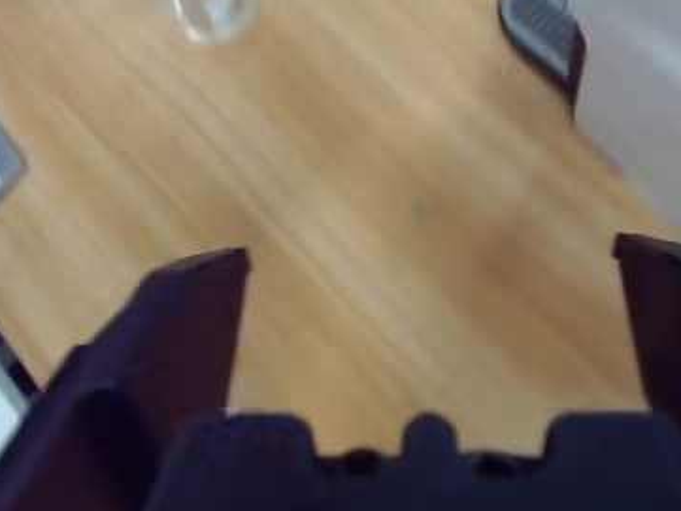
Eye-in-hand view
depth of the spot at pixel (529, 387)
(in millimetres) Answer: It's roughly 319 mm from the lens.
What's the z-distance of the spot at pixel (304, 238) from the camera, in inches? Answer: About 15.1 in from the camera.
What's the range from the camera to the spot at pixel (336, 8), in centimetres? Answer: Depth: 41.0 cm.
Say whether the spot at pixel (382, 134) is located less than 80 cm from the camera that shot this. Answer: Yes.
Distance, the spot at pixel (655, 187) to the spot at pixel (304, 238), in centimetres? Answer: I get 22.0 cm.
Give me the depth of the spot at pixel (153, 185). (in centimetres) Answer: Roughly 42.7 cm.
